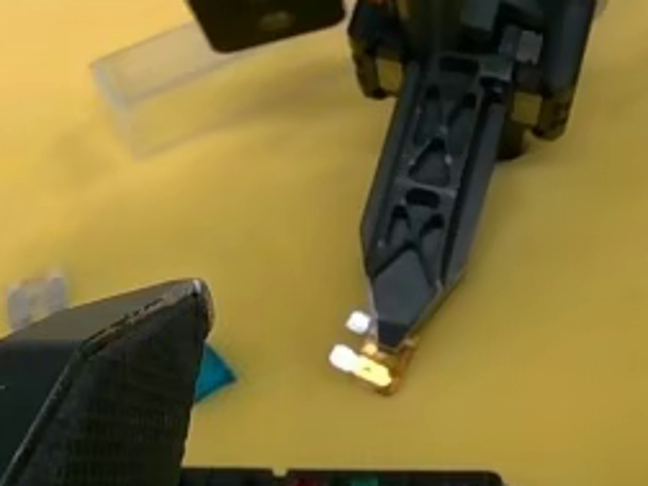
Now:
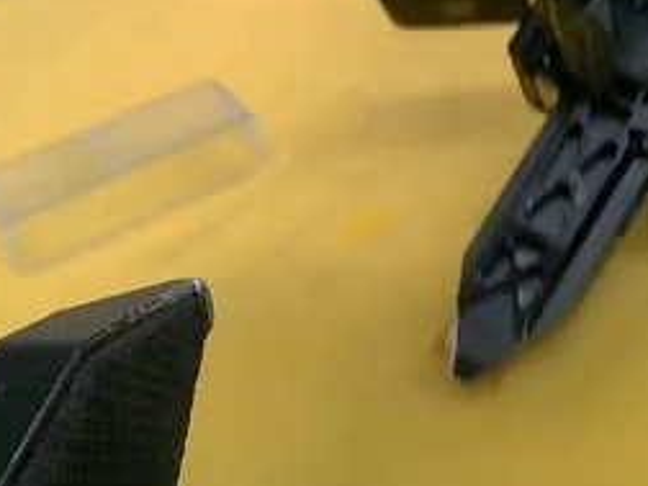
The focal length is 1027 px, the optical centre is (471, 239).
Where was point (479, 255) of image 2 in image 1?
moved
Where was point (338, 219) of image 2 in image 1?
hidden
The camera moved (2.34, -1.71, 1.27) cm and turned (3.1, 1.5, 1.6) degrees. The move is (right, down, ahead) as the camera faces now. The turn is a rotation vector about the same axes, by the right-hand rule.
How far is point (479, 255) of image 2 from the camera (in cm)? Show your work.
Match in image 1: it moved, so can't triangulate
Depth ≈ 24.9 cm
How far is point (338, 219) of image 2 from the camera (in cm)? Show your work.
Match in image 1: hidden, so can't triangulate
Depth ≈ 32.2 cm
